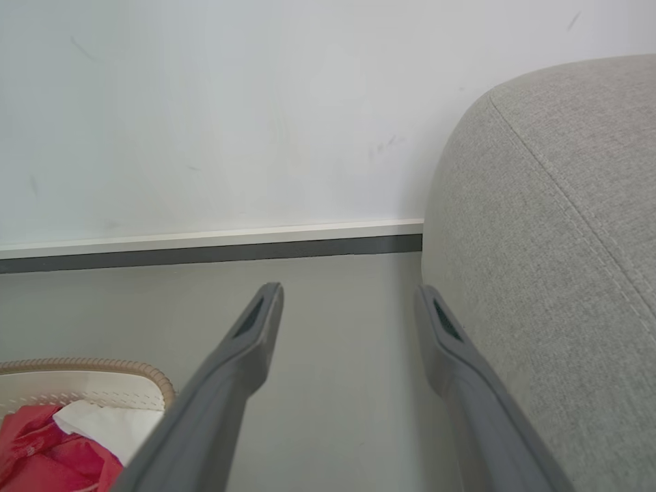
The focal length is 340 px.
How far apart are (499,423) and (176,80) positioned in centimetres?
50.1

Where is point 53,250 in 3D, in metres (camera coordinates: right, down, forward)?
(-0.498, 0.008, 0.627)

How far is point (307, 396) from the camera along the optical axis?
423mm

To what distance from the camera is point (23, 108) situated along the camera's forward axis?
1.546 feet

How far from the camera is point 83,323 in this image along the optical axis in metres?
0.555

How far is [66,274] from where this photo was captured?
2.128 ft

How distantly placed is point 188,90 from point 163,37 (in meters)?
0.059

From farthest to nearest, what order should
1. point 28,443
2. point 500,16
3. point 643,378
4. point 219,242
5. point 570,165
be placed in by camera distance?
point 219,242, point 500,16, point 28,443, point 570,165, point 643,378

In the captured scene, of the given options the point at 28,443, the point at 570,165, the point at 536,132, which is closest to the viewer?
the point at 570,165

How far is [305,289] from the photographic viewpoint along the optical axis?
22.12 inches

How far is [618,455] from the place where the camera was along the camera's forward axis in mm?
98

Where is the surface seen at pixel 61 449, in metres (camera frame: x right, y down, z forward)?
(-0.254, 0.193, 0.307)

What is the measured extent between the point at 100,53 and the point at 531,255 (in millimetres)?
514

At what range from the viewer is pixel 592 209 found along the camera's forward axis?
150 millimetres

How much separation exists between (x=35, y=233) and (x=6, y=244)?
0.261 ft

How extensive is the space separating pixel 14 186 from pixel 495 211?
0.703 metres

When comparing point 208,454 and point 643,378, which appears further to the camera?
point 643,378

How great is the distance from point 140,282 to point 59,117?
0.276 m

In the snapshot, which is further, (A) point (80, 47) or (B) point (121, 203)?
(B) point (121, 203)

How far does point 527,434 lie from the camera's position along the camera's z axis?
55 mm

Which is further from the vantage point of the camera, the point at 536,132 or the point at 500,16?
the point at 500,16

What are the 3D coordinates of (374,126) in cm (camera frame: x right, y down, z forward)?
(6.3, -16.1, 46.1)

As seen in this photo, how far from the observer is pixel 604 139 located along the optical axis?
17.3 centimetres
